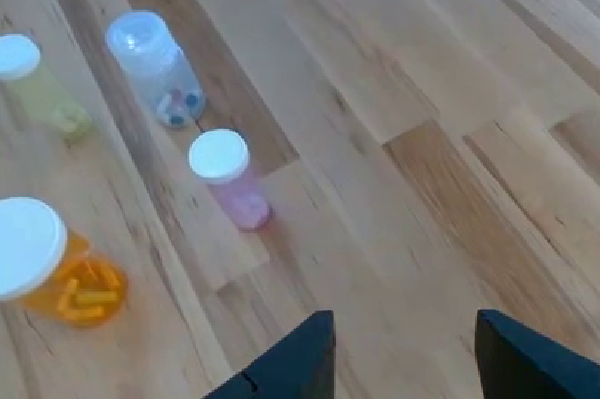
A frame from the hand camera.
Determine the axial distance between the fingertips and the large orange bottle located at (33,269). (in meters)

approximately 0.08 meters

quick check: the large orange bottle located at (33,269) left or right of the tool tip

left

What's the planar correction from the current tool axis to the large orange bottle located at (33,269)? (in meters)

left 0.15 meters; down 0.02 meters

